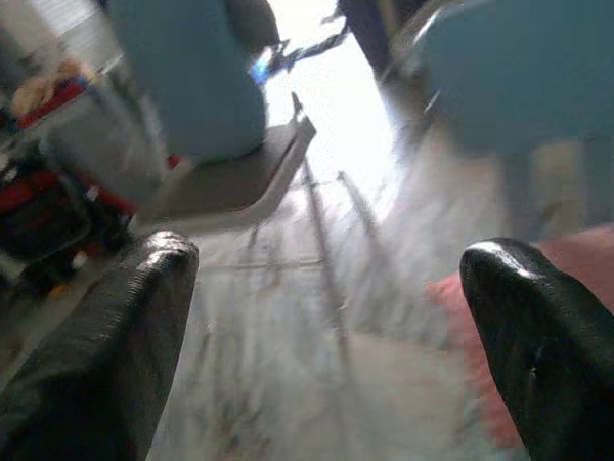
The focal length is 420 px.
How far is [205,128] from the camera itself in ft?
3.01

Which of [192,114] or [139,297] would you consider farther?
[192,114]

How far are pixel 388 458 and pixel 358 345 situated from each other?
0.23 metres

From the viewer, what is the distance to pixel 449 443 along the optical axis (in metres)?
0.76

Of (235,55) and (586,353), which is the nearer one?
(586,353)

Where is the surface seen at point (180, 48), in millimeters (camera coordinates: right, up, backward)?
(-260, 373, -852)

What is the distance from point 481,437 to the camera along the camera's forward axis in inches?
29.48

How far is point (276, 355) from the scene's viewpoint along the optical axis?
1.00m

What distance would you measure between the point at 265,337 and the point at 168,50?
2.287 ft

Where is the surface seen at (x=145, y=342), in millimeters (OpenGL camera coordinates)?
(-27, -19, -70)

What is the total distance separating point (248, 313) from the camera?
1140mm

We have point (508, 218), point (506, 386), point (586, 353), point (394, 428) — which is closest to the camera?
point (586, 353)

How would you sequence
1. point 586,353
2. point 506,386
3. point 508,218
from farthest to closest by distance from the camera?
1. point 508,218
2. point 506,386
3. point 586,353

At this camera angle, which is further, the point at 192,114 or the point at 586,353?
the point at 192,114

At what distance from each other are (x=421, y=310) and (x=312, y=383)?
28.9 cm

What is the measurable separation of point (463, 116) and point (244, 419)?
765 millimetres

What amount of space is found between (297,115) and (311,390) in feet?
1.95

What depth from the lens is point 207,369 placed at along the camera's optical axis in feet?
3.48

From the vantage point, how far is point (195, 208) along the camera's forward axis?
836 mm

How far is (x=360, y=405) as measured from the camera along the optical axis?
84.1 cm

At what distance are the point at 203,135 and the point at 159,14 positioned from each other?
0.821ft

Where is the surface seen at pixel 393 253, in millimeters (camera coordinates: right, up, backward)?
(224, -59, -1086)

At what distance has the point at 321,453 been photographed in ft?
2.65
